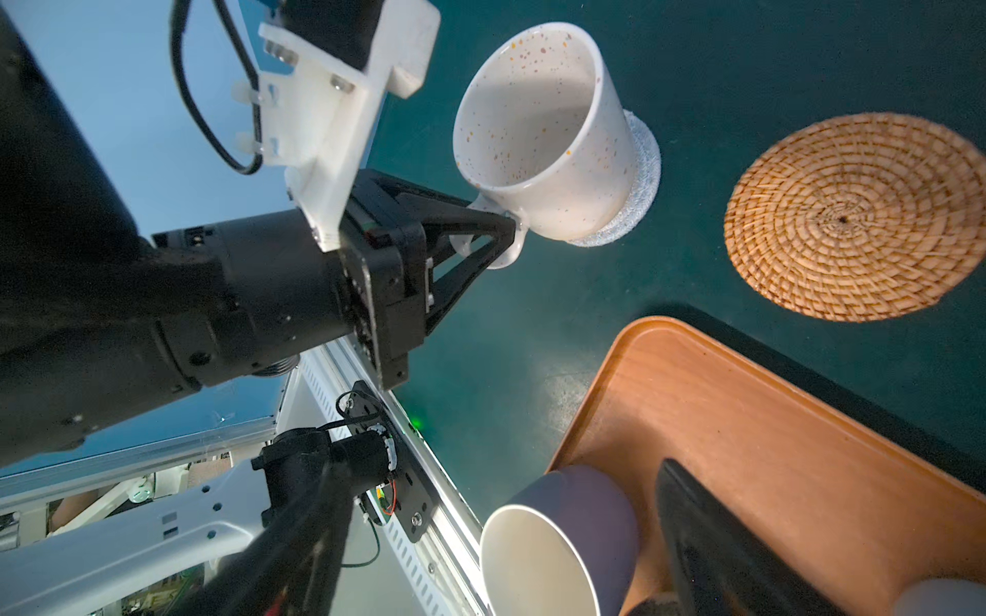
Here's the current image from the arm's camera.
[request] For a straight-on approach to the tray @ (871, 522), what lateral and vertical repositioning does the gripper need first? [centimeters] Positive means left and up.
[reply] [-19.9, -10.0]
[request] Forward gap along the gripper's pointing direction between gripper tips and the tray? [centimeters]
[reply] 4.6
